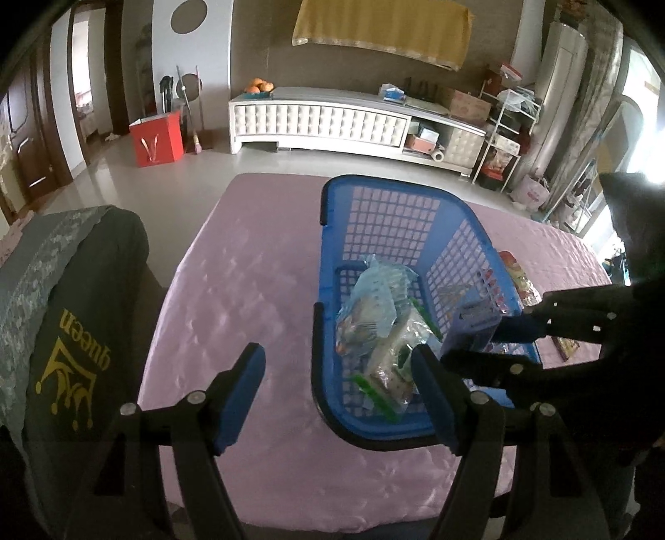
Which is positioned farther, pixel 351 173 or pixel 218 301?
pixel 351 173

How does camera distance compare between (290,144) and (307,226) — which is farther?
(290,144)

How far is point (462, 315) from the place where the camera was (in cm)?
12.6

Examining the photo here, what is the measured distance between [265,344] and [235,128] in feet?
5.155

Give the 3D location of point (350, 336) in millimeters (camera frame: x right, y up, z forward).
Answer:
(13, -53, 231)

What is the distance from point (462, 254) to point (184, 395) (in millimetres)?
345

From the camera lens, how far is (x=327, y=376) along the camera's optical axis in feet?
0.436

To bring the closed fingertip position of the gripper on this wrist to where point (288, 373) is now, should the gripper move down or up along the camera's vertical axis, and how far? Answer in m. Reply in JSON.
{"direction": "down", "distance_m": 0.063}

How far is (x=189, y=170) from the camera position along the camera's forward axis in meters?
1.295

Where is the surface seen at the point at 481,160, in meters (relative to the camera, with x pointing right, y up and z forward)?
(1.042, 0.850, 1.467)

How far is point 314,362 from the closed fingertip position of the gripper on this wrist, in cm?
1.9

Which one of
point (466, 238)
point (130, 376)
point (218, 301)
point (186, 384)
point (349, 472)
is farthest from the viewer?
point (130, 376)

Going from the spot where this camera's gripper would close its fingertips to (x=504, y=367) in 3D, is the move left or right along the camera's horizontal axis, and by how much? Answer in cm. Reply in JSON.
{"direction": "right", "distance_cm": 8.2}

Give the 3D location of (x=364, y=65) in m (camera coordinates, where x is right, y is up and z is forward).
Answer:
(0.187, 1.437, 1.266)

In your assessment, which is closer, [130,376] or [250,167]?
[130,376]

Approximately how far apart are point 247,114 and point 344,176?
144.1cm

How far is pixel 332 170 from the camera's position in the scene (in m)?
1.389

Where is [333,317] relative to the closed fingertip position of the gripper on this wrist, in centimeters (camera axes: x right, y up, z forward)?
(-0.1, 1.0, 3.0)

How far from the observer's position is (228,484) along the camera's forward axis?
0.163m

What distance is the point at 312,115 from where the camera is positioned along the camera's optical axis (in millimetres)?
1301

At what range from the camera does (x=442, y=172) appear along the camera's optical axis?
5.314ft

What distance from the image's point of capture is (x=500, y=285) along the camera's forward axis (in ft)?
0.667

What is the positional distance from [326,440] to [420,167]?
1.776 meters

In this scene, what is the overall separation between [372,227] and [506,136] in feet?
5.753

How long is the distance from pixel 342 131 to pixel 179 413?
1.640 m

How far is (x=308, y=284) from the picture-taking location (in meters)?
0.325

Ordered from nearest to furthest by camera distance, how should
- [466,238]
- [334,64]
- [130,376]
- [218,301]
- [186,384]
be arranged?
[186,384] < [466,238] < [218,301] < [130,376] < [334,64]
